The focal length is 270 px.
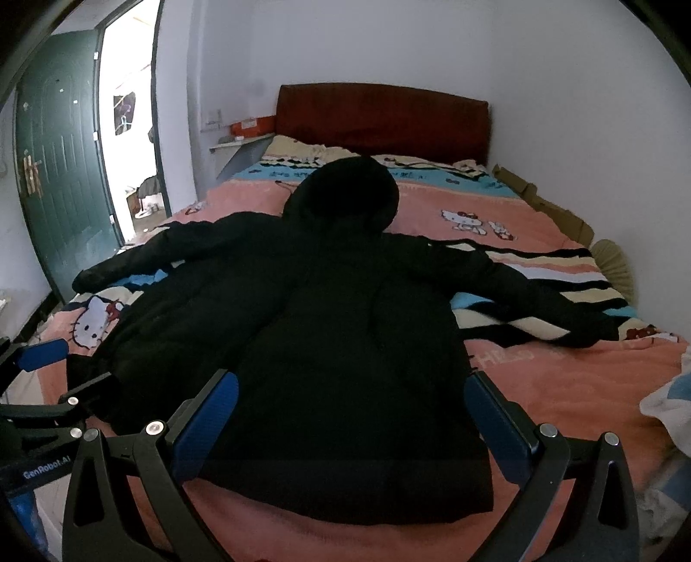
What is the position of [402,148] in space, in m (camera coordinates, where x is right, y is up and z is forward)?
(0.345, 0.965, 1.561)

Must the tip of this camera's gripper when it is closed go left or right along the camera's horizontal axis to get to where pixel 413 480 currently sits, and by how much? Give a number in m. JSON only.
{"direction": "right", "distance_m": 0.046}

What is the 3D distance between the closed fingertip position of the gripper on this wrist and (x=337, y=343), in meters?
0.160

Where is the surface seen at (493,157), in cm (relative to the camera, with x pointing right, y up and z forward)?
(97.8, 93.2, 145.9)

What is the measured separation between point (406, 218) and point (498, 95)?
1.431 metres

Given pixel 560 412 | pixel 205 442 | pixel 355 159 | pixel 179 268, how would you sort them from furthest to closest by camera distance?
pixel 355 159 > pixel 179 268 > pixel 560 412 > pixel 205 442

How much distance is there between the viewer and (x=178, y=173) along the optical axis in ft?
4.054

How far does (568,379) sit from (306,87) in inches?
79.05

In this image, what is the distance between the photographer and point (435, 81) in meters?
1.352

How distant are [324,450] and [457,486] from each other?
0.358 ft

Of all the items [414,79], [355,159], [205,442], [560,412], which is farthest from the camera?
[414,79]

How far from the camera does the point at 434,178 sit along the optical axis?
126.1 centimetres

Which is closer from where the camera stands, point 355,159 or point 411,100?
point 355,159

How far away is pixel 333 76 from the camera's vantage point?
140.6 centimetres

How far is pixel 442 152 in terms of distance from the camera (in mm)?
1552

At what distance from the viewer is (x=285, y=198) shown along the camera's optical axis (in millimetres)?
896

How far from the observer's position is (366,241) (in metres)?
0.589

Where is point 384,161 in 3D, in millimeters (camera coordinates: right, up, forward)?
(201, 795, 1461)

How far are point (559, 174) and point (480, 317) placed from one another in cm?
98.1

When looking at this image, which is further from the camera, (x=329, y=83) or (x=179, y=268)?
(x=329, y=83)

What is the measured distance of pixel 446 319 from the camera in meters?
0.357

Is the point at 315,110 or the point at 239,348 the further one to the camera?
the point at 315,110

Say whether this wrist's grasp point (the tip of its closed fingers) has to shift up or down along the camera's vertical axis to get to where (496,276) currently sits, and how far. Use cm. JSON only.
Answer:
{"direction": "up", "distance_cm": 6.8}

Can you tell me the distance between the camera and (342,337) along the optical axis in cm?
29.8

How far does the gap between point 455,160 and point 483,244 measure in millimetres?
1223

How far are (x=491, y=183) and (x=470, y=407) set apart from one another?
4.830ft

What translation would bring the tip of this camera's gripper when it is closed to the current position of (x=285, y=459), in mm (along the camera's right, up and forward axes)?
(-51, -90, 42)
